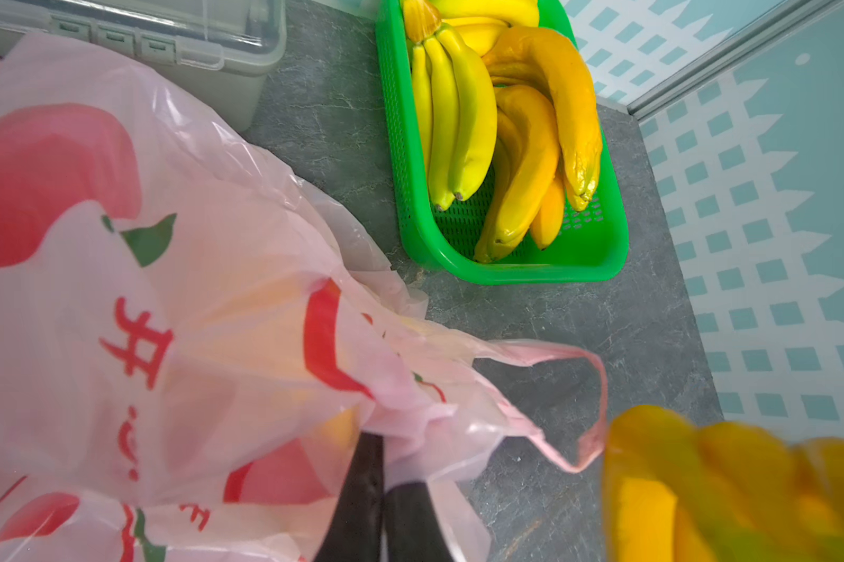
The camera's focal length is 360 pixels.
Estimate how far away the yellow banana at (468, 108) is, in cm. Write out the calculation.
Real size ≈ 14.7 cm
Endpoints: (463, 41), (475, 191)
Apparent size = √((475 − 463)² + (191 − 41)²) = 150 px
Depth = focal length × real size ÷ apparent size = 360 × 14.7 ÷ 150 = 35.3 cm
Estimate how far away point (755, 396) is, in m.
0.549
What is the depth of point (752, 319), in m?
0.557
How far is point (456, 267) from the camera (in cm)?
27.4
